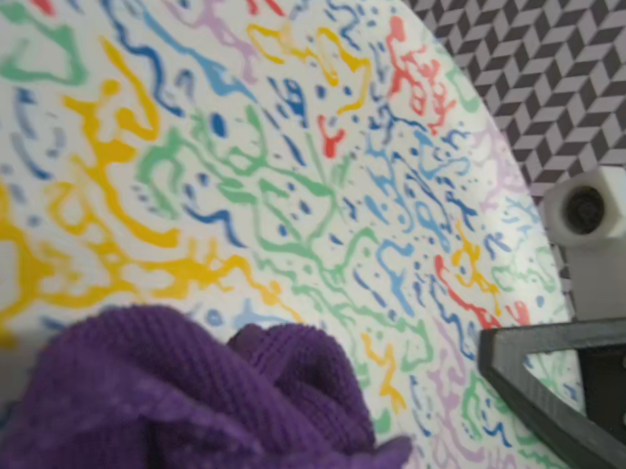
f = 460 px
For the log: distance between the surface at 11,307 and the surface at 90,40 (inches)? Just the number.
2.2

I'd like the distance from the camera to the surface at 157,287. (in inches) Just the number.
3.7

distance from camera to the surface at 90,40 (inches)? Just the number.
3.7

Would the surface at 387,212 be more than 4 inches from the camera in this shot?
Yes

Depth reading at the surface at 241,255 (inches)? Just the number.
4.6

How far off is the surface at 11,307 from whoever took this picture (inches)? Just the number.
2.9

In this photo, does the surface at 257,209 lie less than 8 inches from the point the shot was taken from?
Yes

how far away is the surface at 197,132 from the camera in this shot
(in inches) Just the number.
4.5

